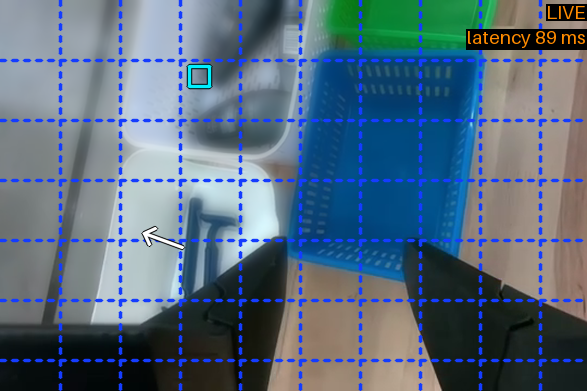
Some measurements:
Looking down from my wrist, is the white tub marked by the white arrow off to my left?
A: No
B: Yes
B
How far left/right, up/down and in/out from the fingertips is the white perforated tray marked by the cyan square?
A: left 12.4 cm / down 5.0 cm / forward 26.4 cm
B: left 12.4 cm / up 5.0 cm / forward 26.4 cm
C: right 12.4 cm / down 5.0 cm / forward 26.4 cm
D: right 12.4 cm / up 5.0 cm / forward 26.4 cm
B
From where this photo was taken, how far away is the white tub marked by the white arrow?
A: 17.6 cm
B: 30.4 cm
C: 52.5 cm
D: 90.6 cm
B
